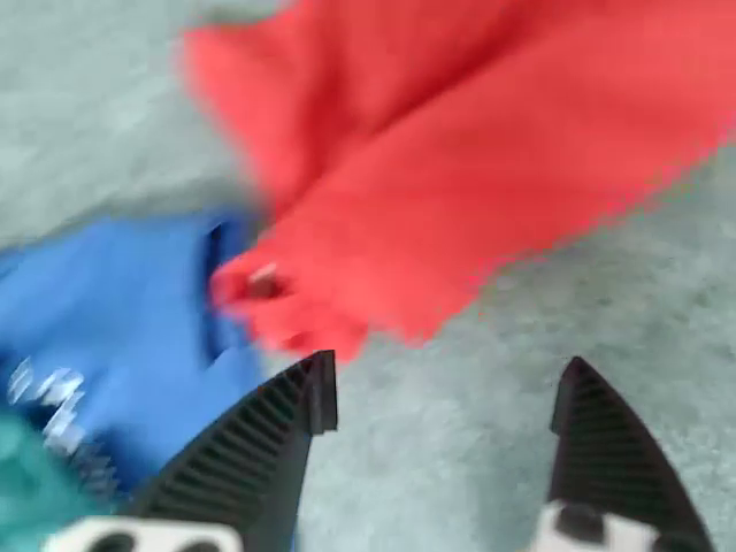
straight-line distance the point at (78, 137) to the bright blue shirt near (102, 312):
6.9 centimeters
line length the point at (392, 178) to the point at (176, 31):
9.7 centimeters
the bright blue shirt near (102, 312) depth from viewpoint:
19.8 centimeters
the point at (392, 178) camera range:
19.0 centimeters
the point at (454, 231) z-depth:
19.4 centimeters
which farther the point at (176, 31) vs the point at (599, 413):
the point at (176, 31)
range to the point at (232, 363):
21.7 centimeters
the point at (188, 59) / the point at (232, 363) distance:
11.9 centimeters
